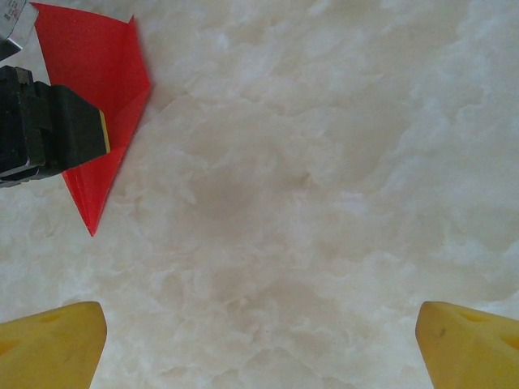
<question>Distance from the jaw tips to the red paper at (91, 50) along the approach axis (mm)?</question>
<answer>224 millimeters.</answer>
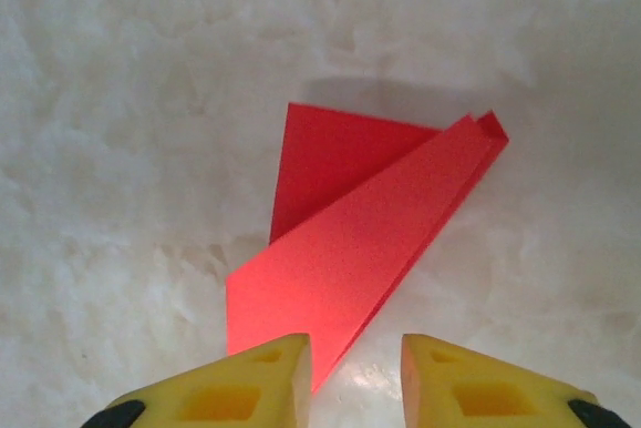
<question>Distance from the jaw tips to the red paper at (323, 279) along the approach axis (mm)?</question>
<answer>55 millimeters.</answer>
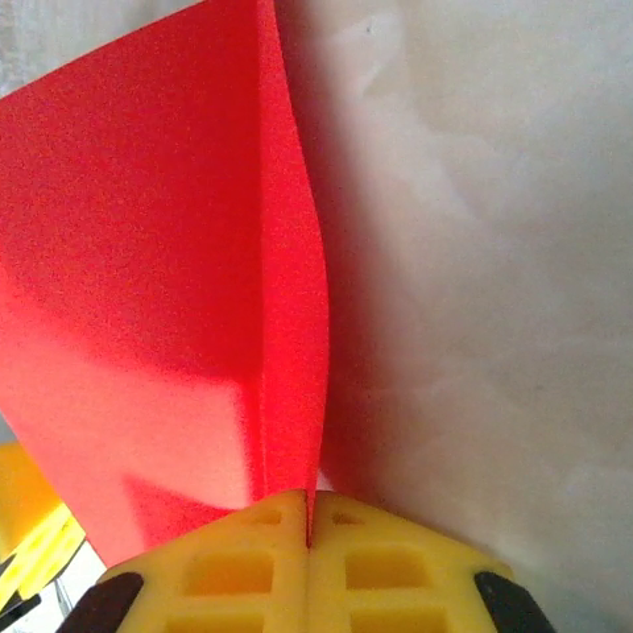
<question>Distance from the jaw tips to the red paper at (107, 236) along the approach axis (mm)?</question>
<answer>27 millimeters.</answer>
